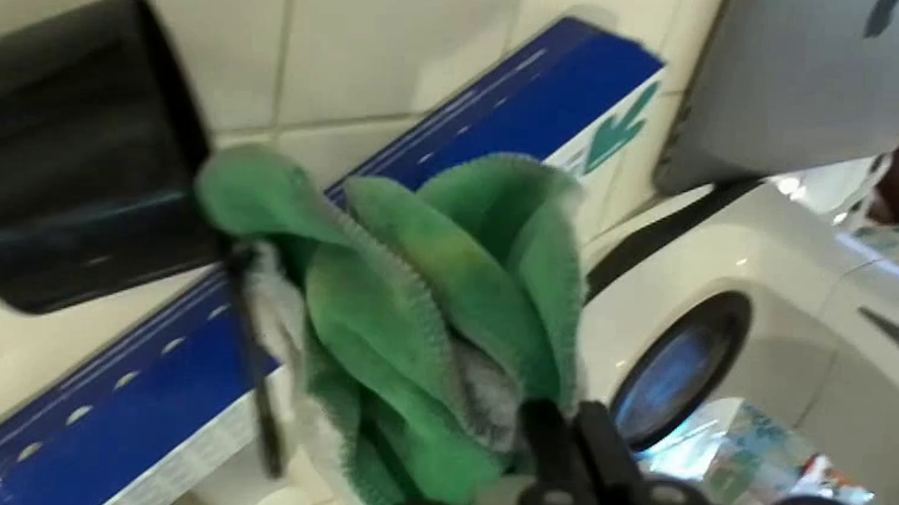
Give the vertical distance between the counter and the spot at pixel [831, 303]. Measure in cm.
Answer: 10.3
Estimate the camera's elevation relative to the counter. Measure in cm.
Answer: 27.3
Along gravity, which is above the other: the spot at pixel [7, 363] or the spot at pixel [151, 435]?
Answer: spot at pixel [151, 435]
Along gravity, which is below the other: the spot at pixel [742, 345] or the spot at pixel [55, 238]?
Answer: spot at pixel [742, 345]
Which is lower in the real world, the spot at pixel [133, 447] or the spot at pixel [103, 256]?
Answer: spot at pixel [133, 447]
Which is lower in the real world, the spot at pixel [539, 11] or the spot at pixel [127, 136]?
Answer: spot at pixel [539, 11]
